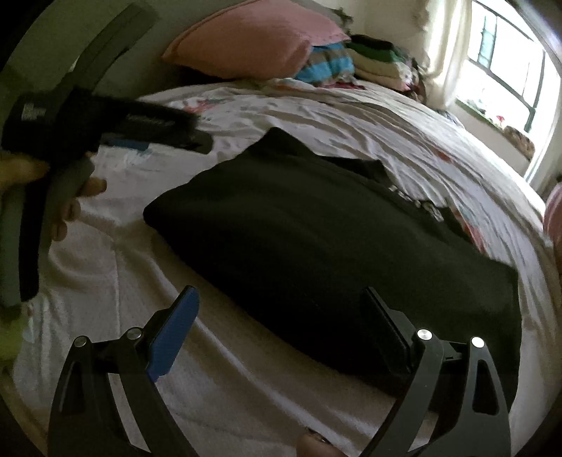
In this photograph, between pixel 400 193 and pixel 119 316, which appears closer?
pixel 119 316

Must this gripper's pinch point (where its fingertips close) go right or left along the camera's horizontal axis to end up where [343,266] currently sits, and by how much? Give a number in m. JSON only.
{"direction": "right", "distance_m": 0.046}

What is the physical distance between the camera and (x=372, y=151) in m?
0.33

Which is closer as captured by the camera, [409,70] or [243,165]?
[243,165]

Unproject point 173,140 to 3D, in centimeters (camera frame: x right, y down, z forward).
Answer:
(-6.2, -5.3, 10.6)

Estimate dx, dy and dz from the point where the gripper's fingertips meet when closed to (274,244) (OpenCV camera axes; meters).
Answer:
(-0.005, -0.027, 0.023)

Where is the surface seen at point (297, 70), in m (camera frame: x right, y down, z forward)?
(0.050, -0.451, 0.482)

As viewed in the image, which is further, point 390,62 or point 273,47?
point 390,62

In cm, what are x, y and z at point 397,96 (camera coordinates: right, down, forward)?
(73.5, -84.0, 100.4)

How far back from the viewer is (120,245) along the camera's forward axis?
15.5cm

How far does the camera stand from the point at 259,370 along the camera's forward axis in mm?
112

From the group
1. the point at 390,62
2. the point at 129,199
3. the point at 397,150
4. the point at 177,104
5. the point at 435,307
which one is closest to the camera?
the point at 435,307

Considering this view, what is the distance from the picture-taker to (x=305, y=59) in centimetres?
46.8

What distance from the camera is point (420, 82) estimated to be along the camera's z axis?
4.744ft

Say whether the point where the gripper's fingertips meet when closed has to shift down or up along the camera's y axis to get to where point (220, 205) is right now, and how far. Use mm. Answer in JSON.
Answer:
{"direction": "up", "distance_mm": 58}

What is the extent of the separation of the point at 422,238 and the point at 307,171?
15.2cm

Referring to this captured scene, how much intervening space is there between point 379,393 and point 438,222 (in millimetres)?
223

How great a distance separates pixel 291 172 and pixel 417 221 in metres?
0.16

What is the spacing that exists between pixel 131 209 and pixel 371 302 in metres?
0.23

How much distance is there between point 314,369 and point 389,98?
1.24m

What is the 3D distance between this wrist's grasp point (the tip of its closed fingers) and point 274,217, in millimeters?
65

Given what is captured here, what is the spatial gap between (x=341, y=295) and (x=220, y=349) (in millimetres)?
85

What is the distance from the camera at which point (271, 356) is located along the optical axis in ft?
0.39

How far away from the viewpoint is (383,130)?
0.41m

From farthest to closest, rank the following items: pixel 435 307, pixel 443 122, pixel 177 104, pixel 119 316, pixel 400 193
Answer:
pixel 443 122 → pixel 177 104 → pixel 400 193 → pixel 435 307 → pixel 119 316

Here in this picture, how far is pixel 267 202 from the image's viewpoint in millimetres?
188

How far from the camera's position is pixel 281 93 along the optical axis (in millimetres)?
480
